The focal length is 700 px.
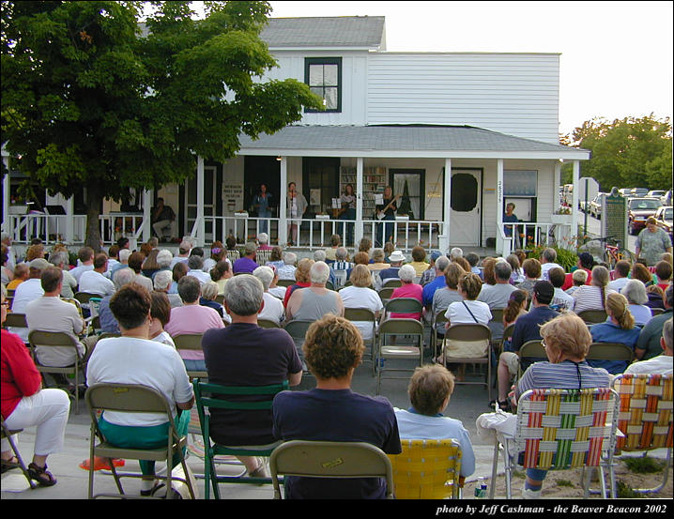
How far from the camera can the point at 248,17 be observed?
15.3 meters

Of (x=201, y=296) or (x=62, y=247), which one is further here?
(x=62, y=247)

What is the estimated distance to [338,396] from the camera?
3.47 metres

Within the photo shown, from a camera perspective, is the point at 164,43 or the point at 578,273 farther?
the point at 164,43

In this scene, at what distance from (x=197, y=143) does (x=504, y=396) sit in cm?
1026

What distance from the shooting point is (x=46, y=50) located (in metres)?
13.4

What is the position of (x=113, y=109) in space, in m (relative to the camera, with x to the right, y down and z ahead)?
(-4.60, -3.08, 14.36)

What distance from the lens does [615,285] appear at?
870cm

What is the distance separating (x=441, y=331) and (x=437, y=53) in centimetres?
1452

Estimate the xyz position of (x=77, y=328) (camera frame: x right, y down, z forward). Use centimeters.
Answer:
(-252, 67, 679)

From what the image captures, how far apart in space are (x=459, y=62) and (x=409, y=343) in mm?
13185

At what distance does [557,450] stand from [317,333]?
1668mm

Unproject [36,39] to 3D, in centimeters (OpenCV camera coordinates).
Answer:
(-558, -407, 1297)

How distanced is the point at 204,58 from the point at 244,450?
446 inches

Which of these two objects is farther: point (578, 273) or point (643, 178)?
point (643, 178)

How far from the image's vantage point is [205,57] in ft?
46.3

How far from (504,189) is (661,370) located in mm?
15830

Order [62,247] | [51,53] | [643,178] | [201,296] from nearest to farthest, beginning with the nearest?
1. [201,296]
2. [62,247]
3. [51,53]
4. [643,178]

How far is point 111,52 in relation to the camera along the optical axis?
1360 centimetres

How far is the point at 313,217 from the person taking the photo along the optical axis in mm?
20453

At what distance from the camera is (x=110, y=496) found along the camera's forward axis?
13.9 feet

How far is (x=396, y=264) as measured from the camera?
12.2 m

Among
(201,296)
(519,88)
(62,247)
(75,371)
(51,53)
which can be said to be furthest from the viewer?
(519,88)
